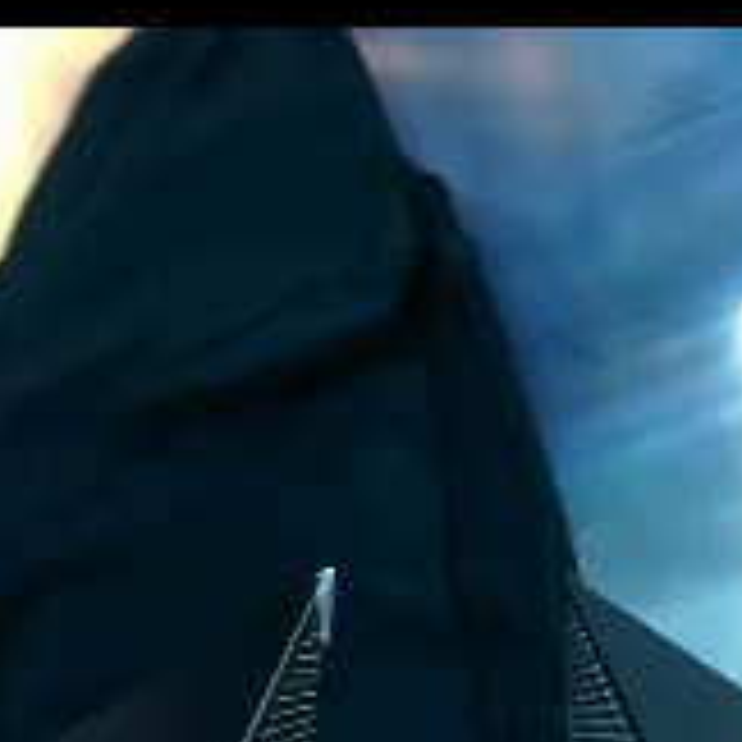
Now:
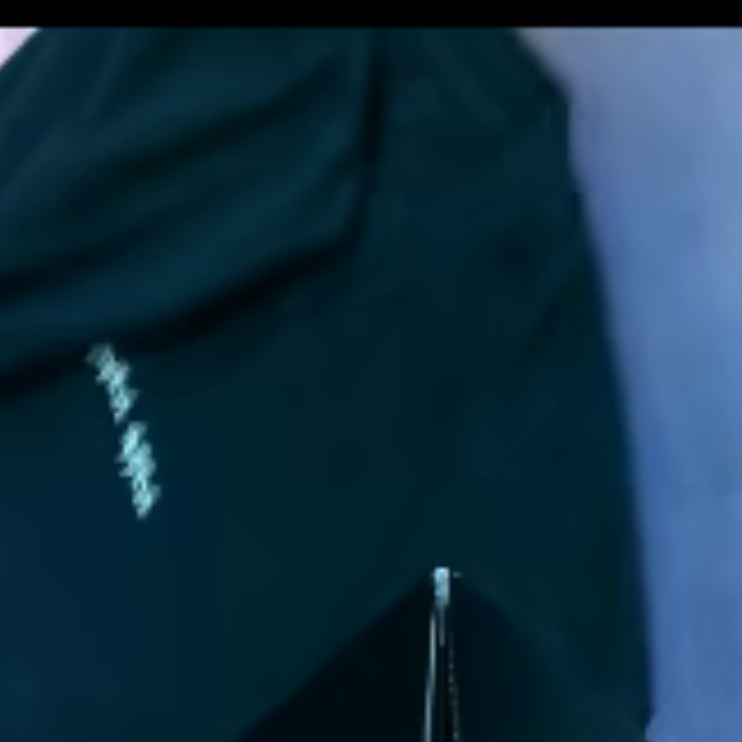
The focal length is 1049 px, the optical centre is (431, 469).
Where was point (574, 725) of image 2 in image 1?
on the gripper
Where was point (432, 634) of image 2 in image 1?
on the gripper
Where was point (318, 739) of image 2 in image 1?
on the gripper
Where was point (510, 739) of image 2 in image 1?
on the gripper
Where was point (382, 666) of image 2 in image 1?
on the gripper
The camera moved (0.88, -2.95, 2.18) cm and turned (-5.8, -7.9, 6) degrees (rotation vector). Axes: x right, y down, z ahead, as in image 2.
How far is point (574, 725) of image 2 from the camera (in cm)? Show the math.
Same point in image 1: it moves with the camera, so can't triangulate
Estimated depth ≈ 13.9 cm
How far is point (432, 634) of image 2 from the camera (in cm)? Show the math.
Same point in image 1: it moves with the camera, so can't triangulate
Estimated depth ≈ 16.9 cm
